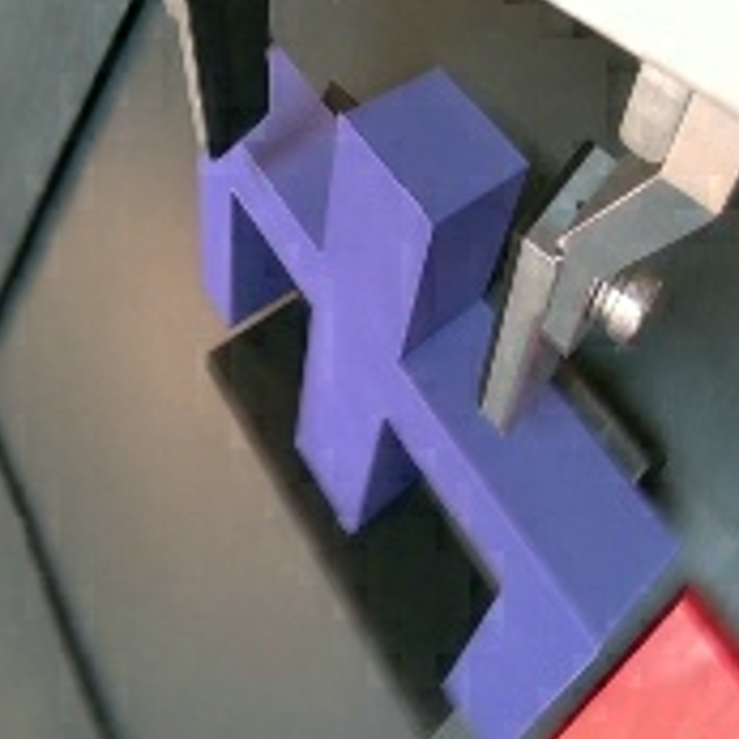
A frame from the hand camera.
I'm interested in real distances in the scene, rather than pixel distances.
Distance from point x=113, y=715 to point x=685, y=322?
10.5 inches
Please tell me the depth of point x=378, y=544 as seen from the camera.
8.4 inches
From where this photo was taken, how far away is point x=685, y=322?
7.8 inches
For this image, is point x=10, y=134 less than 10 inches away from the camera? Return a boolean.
false
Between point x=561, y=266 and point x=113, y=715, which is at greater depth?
point x=113, y=715
